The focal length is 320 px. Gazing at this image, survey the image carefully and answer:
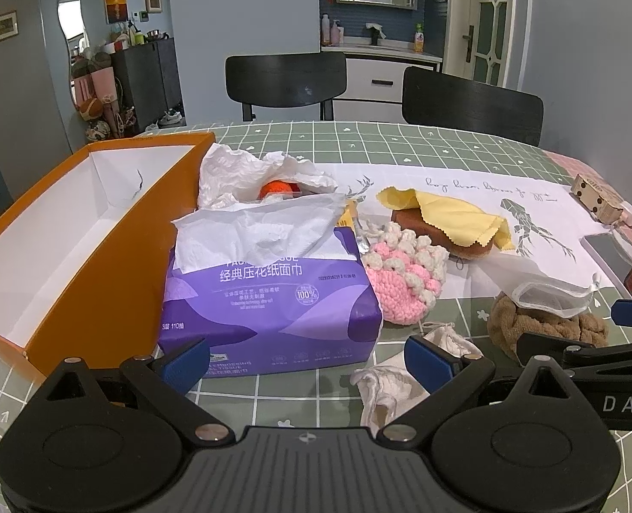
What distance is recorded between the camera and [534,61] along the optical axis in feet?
2.693

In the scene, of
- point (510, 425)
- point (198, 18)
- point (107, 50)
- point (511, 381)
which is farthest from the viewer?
point (107, 50)

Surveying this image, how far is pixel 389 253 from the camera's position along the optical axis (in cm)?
28.2

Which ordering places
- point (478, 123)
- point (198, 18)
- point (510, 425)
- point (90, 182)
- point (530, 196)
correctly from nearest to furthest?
point (510, 425)
point (90, 182)
point (530, 196)
point (478, 123)
point (198, 18)

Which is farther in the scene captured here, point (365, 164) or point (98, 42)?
point (98, 42)

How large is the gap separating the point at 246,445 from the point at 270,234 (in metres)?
0.164

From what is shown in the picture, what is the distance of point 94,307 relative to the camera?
174mm

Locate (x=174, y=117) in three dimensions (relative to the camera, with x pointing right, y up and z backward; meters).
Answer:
(-1.555, 1.546, -3.069)

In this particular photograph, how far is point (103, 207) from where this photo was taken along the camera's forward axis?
40.3 cm

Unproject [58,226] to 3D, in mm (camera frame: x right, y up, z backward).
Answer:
(-336, 41, -319)

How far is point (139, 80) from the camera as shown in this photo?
8.049ft

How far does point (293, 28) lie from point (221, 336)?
1951 millimetres

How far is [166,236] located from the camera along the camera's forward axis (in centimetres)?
26.1

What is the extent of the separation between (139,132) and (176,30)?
55.43 inches

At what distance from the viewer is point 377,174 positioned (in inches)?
19.27

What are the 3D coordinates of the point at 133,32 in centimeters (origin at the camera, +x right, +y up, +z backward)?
(-187.0, 235.3, -231.0)

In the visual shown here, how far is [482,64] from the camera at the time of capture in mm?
1400

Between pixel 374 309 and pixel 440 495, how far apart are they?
165 millimetres

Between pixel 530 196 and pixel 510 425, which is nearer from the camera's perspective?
pixel 510 425

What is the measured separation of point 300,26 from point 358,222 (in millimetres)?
1751

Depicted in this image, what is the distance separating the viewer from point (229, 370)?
222 mm

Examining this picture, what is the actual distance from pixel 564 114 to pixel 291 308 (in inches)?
43.25

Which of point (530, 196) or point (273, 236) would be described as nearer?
point (273, 236)
